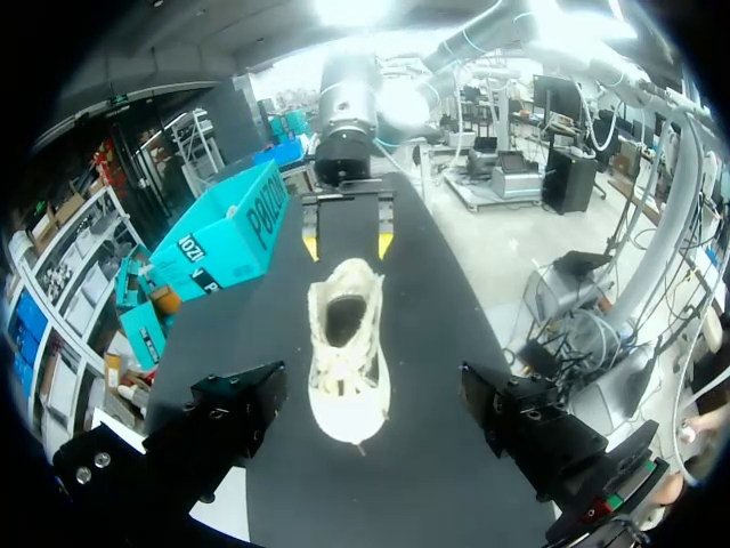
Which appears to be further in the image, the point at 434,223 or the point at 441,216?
the point at 441,216

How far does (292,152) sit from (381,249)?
4.380 ft

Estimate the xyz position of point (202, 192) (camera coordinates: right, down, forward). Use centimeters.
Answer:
(-279.1, -146.7, 304.3)

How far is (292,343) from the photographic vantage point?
36.0 cm

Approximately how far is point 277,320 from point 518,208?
6.714 ft

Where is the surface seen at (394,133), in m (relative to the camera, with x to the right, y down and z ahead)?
(0.040, -0.270, 0.378)

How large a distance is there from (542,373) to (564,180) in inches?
63.59

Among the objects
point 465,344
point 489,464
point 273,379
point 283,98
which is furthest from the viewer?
point 283,98

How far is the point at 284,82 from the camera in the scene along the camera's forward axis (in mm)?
3886

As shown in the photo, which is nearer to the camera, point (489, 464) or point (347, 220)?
point (489, 464)

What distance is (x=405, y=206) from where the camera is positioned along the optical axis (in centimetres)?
57.7

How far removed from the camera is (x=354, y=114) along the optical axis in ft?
0.928

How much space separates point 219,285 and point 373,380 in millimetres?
444

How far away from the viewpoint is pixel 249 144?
1.400m

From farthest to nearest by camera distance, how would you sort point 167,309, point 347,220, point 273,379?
point 167,309 > point 347,220 > point 273,379

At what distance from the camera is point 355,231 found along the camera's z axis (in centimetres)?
53.7

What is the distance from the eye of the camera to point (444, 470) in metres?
0.197

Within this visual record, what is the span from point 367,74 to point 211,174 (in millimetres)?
3987

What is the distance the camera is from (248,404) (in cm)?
6.5

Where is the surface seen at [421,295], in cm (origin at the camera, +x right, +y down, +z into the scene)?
(7.8, 2.1, 37.6)

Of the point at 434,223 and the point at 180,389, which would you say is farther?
the point at 434,223

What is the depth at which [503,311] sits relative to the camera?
102.8cm

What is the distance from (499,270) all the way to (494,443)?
4.727 feet
